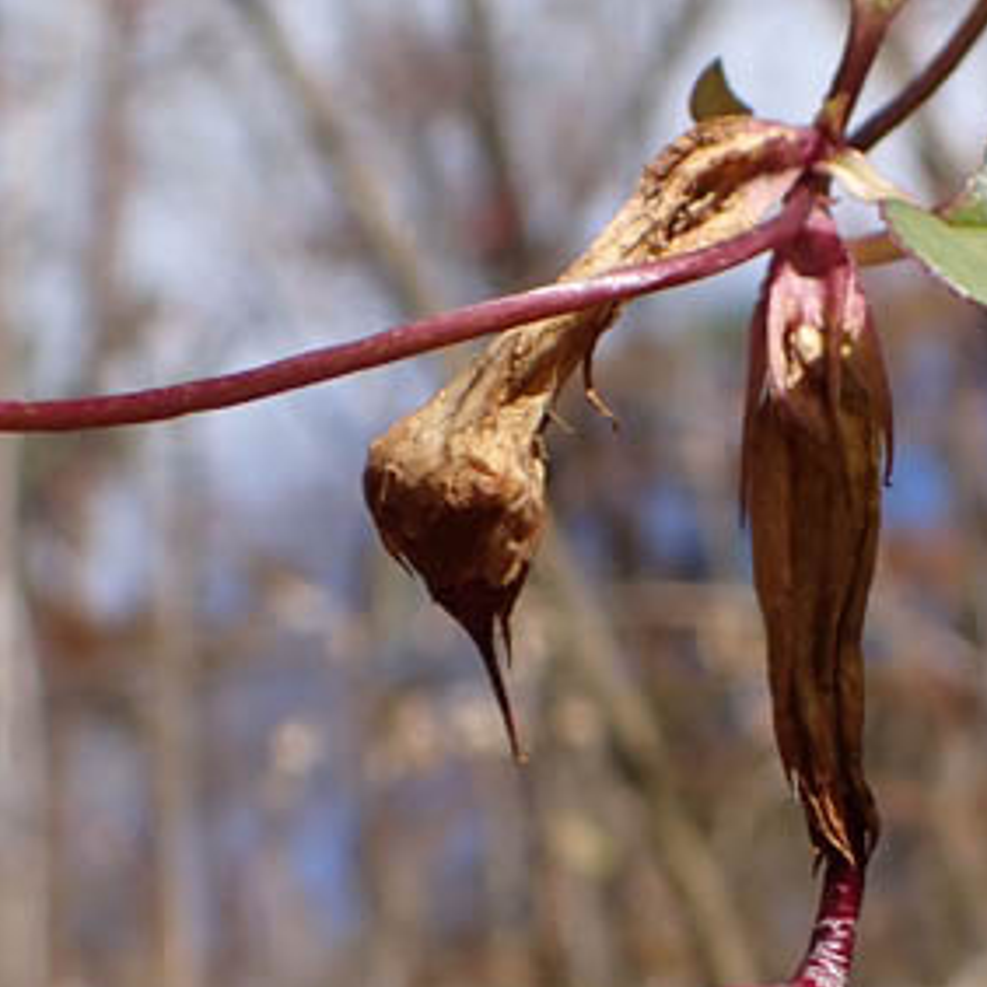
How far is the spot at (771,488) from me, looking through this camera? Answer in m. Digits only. 0.135
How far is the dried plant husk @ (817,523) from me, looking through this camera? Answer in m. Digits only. 0.134
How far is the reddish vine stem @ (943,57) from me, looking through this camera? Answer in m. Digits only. 0.146
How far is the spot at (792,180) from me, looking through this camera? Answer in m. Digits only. 0.138
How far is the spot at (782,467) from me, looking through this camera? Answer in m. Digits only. 0.135
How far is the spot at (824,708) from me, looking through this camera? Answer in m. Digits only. 0.133
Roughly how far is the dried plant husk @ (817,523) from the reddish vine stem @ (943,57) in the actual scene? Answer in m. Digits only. 0.027
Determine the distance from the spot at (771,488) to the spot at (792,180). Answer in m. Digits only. 0.015
